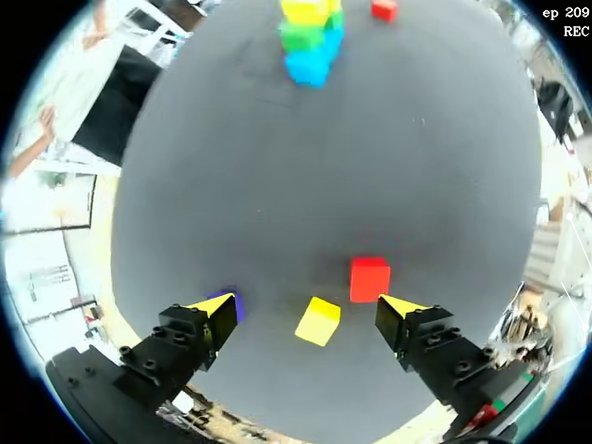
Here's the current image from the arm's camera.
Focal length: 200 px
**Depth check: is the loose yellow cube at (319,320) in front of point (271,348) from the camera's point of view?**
yes

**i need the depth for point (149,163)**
219 mm

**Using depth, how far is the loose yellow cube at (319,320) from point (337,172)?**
129 mm

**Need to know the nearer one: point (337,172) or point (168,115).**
point (337,172)

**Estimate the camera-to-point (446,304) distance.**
153 mm

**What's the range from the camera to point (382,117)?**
155 mm

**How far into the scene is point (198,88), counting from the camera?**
194 mm

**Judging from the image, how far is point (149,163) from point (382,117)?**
322 mm

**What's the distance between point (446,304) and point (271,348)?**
201 mm

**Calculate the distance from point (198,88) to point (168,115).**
64 mm

